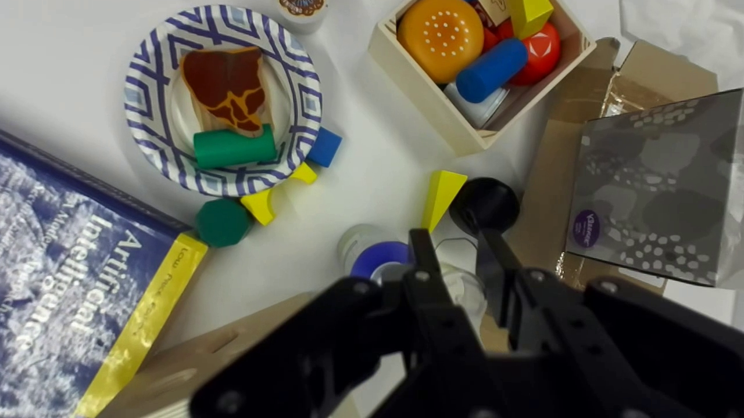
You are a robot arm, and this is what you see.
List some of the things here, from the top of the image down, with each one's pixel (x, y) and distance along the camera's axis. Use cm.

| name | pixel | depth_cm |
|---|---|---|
| toy burger bun | [444, 37] | 34.3 |
| wooden box | [384, 47] | 35.4 |
| toy burger bun | [543, 47] | 36.5 |
| cardboard box | [650, 76] | 38.2 |
| patterned paper plate | [161, 121] | 34.7 |
| green cylinder block | [225, 148] | 33.7 |
| yellow triangular block | [303, 172] | 35.3 |
| yellow triangular block | [444, 186] | 38.0 |
| grey tissue box | [658, 191] | 28.1 |
| yellow triangular block | [258, 204] | 34.9 |
| blue textbook | [91, 273] | 31.4 |
| cardboard box | [164, 386] | 27.3 |

